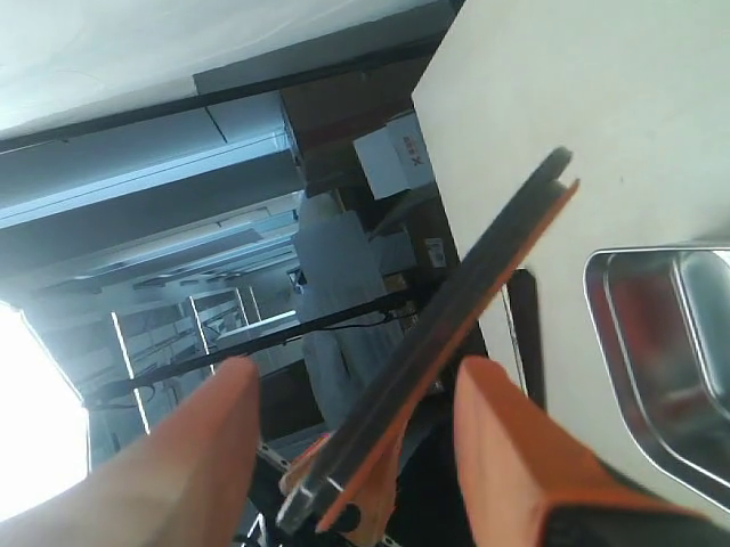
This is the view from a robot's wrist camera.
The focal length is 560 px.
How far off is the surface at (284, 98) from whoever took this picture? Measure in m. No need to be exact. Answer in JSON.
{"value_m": 1.9}
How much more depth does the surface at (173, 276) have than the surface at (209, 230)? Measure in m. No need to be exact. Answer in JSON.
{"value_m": 0.7}
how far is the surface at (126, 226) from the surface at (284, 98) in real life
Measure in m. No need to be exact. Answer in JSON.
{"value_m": 1.2}
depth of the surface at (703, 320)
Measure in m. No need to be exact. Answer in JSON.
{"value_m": 0.4}
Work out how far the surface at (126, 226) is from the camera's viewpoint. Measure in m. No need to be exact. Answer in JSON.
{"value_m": 2.6}
